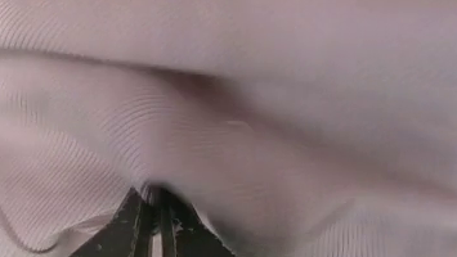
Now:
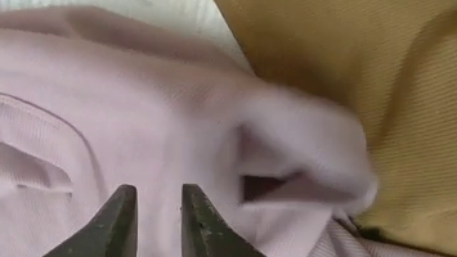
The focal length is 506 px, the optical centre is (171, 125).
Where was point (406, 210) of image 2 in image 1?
out of view
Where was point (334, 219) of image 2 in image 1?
out of view
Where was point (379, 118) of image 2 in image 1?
out of view
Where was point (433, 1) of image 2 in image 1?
out of view
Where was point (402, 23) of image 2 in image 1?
out of view
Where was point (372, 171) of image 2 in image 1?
out of view
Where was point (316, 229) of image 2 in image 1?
out of view
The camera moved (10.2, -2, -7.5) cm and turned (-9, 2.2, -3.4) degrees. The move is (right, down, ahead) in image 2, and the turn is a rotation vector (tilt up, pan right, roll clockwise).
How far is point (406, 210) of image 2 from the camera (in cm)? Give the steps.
Same point in image 1: out of view, so can't triangulate
Depth by eye ≈ 20.7 cm
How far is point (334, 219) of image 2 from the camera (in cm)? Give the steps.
Same point in image 1: out of view, so can't triangulate
Depth by eye ≈ 23.3 cm
